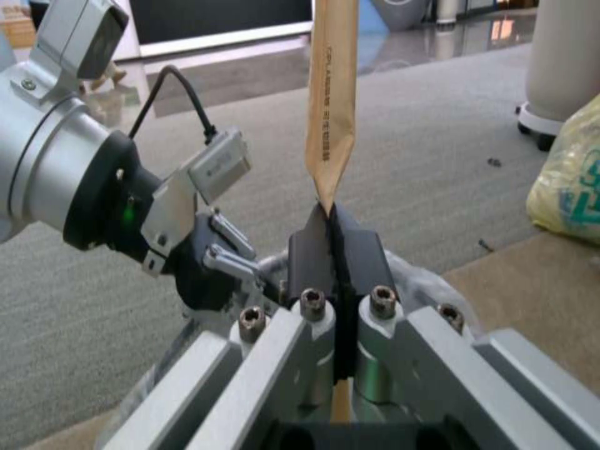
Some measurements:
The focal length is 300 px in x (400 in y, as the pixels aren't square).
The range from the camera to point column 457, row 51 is one hundred thirty inches.
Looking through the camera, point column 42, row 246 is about forty-one inches away.
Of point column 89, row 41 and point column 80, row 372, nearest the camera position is point column 89, row 41.
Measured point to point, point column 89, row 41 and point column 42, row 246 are forty-six inches apart.
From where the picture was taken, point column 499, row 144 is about fifty-two inches away.
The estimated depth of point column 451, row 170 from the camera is forty-seven inches.
